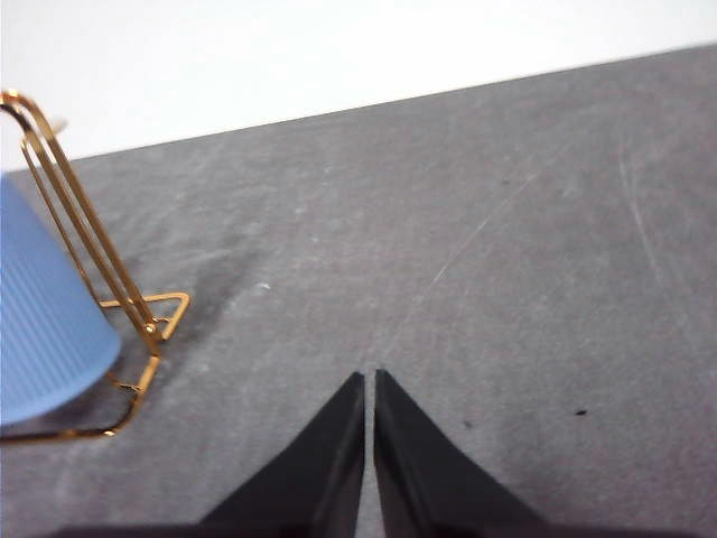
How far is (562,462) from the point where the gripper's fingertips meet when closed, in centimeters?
14.0

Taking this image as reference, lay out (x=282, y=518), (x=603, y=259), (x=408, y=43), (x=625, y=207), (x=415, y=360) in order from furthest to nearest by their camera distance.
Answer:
(x=408, y=43) → (x=625, y=207) → (x=603, y=259) → (x=415, y=360) → (x=282, y=518)

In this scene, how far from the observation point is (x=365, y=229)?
0.418 metres

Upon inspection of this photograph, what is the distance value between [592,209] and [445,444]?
336 millimetres

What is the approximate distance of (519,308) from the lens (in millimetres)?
305

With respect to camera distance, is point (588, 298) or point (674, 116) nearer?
point (588, 298)

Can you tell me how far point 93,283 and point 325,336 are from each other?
24.2 centimetres

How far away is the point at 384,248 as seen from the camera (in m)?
0.388

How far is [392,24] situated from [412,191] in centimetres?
29.1

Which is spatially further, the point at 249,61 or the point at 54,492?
the point at 249,61

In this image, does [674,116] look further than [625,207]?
Yes

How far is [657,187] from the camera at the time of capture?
1.250 ft

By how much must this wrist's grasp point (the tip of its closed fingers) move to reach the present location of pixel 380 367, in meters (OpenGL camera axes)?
(0.006, -0.027, -0.165)

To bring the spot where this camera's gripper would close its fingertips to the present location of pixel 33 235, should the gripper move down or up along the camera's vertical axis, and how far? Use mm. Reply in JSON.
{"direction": "up", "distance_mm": 45}

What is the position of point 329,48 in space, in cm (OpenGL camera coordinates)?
(-4.8, 28.0, -64.9)

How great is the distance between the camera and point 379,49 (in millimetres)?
647

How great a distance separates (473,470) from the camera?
0.256 feet

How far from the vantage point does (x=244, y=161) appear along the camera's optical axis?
1.977 feet

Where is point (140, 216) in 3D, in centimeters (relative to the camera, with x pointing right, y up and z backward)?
(-23.7, 5.3, -53.0)

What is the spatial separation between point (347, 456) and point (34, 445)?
28.7 centimetres

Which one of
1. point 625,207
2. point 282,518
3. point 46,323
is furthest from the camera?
point 625,207

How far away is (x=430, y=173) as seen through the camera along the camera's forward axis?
1.574 feet

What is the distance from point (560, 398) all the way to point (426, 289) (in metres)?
0.115

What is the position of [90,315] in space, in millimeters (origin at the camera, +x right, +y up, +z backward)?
(-147, -25, -269)

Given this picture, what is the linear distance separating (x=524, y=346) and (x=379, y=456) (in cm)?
18.8

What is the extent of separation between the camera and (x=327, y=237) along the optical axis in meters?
0.420

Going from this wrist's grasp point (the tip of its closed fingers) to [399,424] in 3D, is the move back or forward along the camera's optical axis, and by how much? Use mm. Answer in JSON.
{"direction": "back", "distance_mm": 30}
